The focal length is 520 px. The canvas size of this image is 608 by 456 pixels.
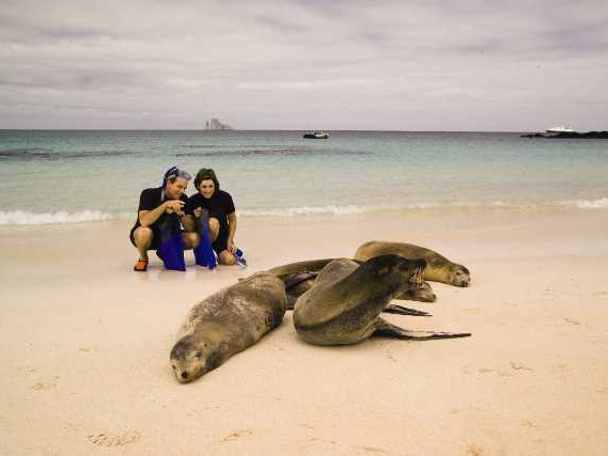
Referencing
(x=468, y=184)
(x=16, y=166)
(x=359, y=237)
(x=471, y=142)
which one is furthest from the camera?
(x=471, y=142)

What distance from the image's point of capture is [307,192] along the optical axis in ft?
48.4

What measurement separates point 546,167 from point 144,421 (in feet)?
82.8

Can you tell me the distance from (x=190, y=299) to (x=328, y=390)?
7.48ft

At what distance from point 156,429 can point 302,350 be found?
3.91 feet

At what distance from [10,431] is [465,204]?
11277 mm

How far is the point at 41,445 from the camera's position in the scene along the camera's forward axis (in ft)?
8.00

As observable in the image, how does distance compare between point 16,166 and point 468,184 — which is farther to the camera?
point 16,166

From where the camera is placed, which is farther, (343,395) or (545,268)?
(545,268)

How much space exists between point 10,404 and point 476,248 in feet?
19.9

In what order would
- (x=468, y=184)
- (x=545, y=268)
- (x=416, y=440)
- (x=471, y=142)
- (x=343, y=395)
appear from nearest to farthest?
(x=416, y=440), (x=343, y=395), (x=545, y=268), (x=468, y=184), (x=471, y=142)

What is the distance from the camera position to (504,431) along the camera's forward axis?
8.03 ft

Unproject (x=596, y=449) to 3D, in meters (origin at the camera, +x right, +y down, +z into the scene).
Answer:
(1.32, 1.00, 2.32)

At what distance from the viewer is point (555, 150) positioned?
4424cm

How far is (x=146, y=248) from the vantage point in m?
6.33

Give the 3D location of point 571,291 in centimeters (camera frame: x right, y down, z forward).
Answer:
(254, 60, 488)

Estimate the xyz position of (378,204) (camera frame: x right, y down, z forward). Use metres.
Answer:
(1.81, -0.57, 12.56)

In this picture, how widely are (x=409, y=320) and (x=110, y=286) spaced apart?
312 centimetres

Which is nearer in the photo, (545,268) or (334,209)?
(545,268)

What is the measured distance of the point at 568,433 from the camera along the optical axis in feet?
7.99

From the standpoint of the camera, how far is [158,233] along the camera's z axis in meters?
6.37

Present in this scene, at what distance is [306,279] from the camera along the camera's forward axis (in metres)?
4.58

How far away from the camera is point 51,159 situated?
26458 millimetres
